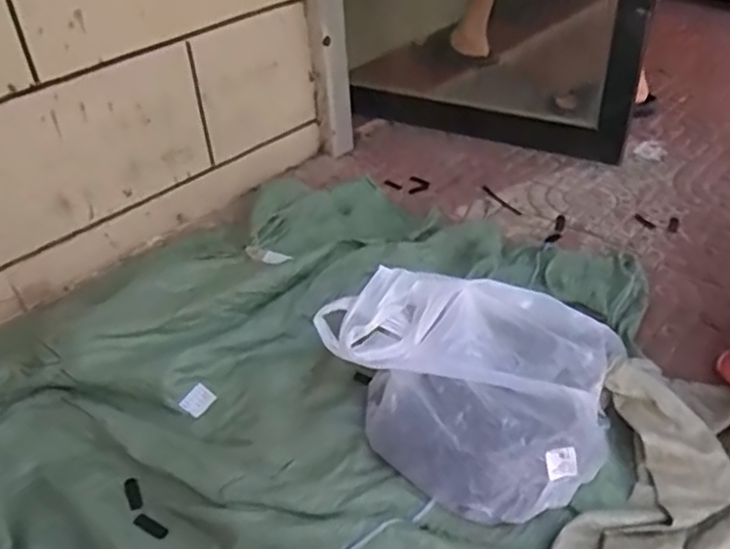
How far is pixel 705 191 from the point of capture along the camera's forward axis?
1.57m

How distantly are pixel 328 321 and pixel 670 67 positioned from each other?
1481mm

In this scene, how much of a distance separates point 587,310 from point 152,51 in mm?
948

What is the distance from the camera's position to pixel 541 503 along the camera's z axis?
929 millimetres

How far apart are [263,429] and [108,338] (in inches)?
11.59

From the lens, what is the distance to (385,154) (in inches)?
69.92

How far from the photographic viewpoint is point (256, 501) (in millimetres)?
946

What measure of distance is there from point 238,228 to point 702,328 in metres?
0.91

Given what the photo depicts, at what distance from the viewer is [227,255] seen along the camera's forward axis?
52.85 inches

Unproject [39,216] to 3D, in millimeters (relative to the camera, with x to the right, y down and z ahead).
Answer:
(-588, -105, 1232)

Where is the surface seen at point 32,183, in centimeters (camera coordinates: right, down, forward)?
(-58.9, -16.2, 120.9)

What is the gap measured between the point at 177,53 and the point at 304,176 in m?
0.43

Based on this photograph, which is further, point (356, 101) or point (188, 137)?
point (356, 101)

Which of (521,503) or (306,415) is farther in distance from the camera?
(306,415)

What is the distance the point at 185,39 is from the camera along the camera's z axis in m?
1.36

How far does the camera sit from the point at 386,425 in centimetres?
102.1

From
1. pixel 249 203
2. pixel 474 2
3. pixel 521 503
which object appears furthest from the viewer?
pixel 474 2

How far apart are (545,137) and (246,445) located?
1.02m

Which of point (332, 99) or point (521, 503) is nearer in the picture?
point (521, 503)

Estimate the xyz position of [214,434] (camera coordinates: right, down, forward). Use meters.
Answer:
(-0.235, 0.248, 1.065)

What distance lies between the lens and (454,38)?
2072 millimetres

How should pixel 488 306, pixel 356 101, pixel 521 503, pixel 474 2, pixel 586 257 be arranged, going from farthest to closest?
pixel 474 2 → pixel 356 101 → pixel 586 257 → pixel 488 306 → pixel 521 503

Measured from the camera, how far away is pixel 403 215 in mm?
1569
